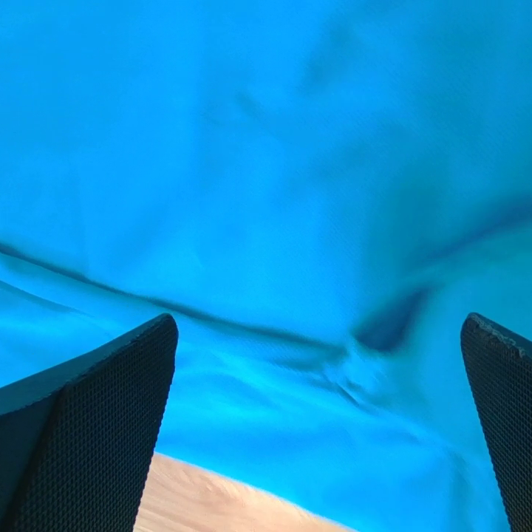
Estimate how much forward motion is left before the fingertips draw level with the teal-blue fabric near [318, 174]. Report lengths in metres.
0.076
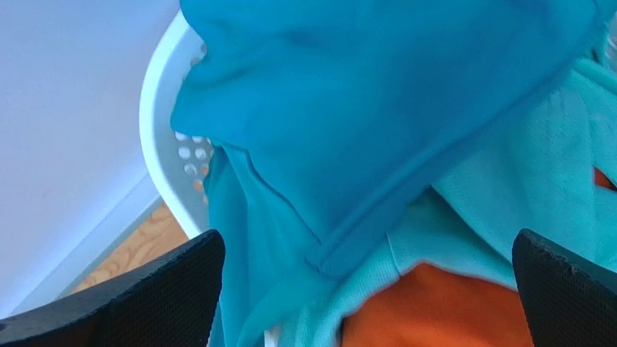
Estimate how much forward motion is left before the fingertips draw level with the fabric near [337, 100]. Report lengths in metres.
0.073
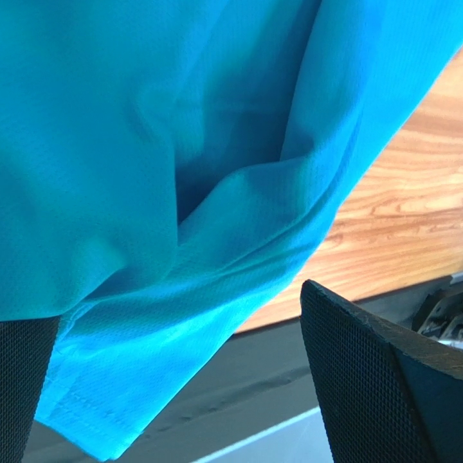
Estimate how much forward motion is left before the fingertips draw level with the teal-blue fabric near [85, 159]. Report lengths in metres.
0.012
